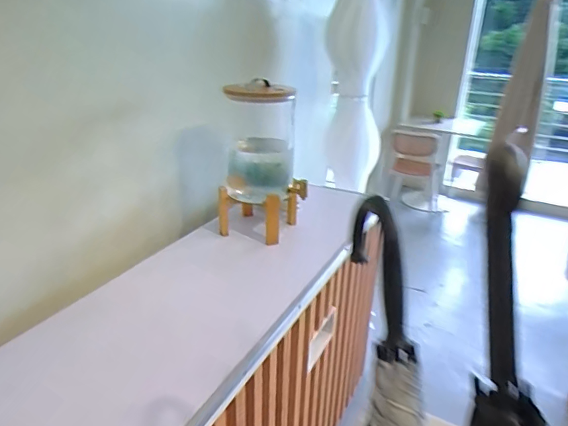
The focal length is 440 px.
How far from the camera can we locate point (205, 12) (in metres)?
1.39

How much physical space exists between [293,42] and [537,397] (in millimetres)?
1900

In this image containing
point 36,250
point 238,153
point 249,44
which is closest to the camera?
point 36,250

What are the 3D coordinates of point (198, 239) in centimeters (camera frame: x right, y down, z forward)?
(-23.9, 7.3, 123.0)

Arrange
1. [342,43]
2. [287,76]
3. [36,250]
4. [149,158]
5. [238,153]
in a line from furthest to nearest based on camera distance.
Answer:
[287,76], [342,43], [149,158], [238,153], [36,250]

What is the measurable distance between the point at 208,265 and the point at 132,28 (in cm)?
66.2

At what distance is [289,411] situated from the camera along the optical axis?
105.9 cm

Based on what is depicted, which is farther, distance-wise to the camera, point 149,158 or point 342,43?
point 342,43

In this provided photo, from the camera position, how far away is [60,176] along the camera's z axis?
1.05m

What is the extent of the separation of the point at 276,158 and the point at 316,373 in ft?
1.96

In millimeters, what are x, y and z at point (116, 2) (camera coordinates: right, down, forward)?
(-415, -522, 1096)

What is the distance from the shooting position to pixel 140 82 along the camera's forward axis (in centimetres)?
126.7

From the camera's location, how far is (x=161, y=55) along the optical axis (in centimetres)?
130.8

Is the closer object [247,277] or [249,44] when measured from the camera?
[247,277]

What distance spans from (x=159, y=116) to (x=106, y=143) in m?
0.22

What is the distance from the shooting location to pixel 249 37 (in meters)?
1.55

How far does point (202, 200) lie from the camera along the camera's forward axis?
1.53 meters

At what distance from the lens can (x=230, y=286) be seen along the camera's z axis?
1.06 meters

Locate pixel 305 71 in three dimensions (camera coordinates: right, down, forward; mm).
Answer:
(103, -677, 2116)

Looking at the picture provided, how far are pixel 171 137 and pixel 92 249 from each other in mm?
439

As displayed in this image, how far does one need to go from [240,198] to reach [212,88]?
0.48m

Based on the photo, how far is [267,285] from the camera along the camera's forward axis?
3.620ft
